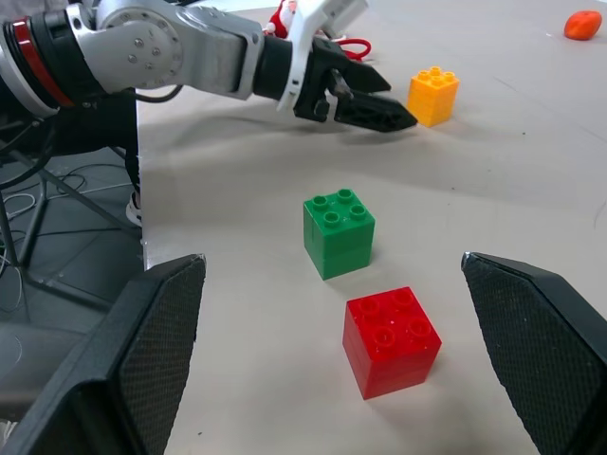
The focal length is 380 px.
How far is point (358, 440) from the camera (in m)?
0.155
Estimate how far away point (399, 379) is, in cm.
16.0
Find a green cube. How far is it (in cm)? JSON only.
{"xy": [338, 223], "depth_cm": 19.8}
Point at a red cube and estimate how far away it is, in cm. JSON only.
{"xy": [391, 338], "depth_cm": 14.8}
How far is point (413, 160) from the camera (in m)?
0.305
